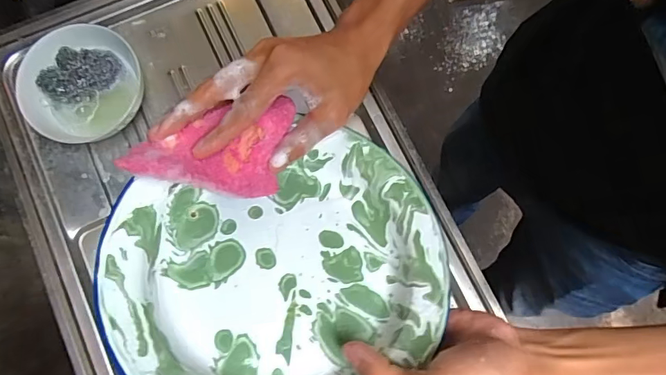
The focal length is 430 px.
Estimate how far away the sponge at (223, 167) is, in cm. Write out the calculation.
Opposite edges: (115, 160), (275, 193)
True size ≈ 10.9 cm
Apparent size = √((275 - 115)² + (193 - 160)²) = 163 px
Depth = focal length · true size / apparent size = 430 · 10.9 / 163 = 28.8 cm
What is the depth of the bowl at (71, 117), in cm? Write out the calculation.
Opposite edges: (14, 83), (144, 84)
True size ≈ 16.0 cm
Apparent size = √((144 - 14)² + (84 - 83)²) = 130 px
Depth = focal length · true size / apparent size = 430 · 16.0 / 130 = 52.9 cm
